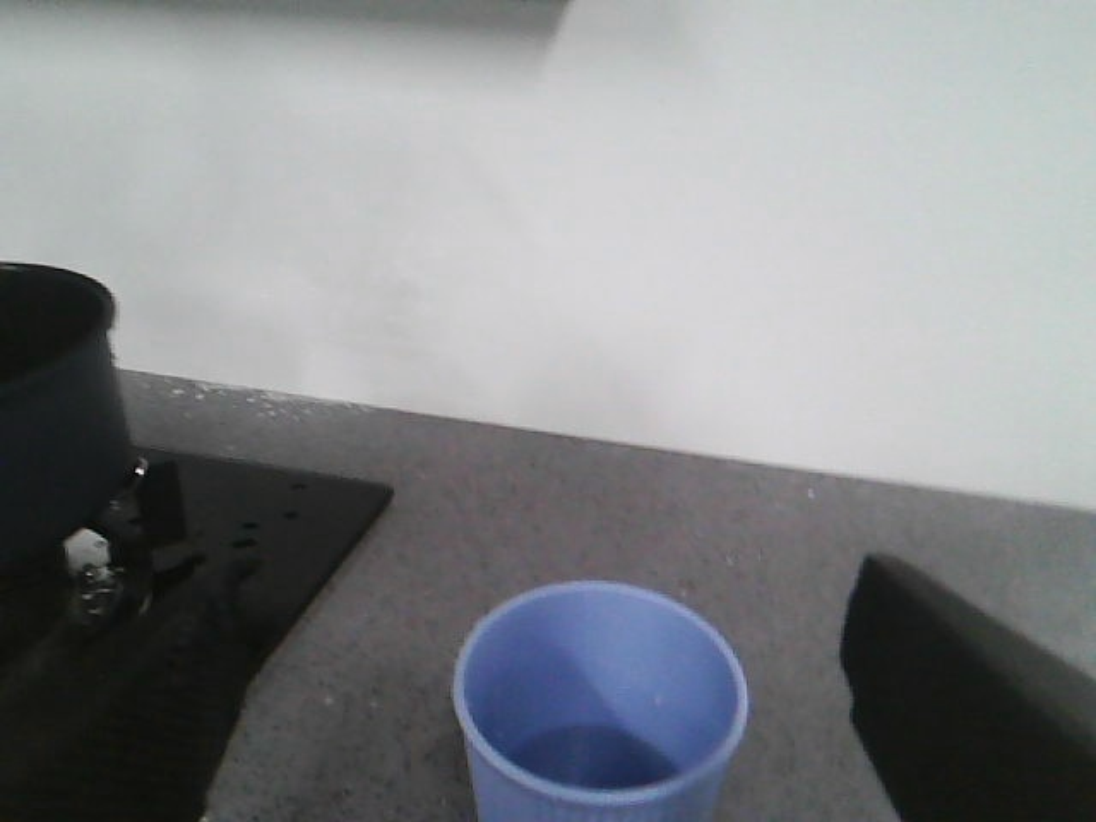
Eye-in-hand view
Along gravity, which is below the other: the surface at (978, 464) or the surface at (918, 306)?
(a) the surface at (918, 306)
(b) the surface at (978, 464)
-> b
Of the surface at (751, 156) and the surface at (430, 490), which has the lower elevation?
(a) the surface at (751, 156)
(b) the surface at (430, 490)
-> b
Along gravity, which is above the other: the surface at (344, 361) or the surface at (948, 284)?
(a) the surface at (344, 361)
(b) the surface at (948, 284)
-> b
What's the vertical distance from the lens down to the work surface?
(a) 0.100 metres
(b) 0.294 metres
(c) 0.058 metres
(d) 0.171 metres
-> b
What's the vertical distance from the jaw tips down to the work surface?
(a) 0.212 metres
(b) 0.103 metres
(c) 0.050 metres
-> a
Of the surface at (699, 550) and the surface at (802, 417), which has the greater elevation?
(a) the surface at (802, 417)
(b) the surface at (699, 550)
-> a
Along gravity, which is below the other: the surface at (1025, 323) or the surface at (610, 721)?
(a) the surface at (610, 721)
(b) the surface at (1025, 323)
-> a
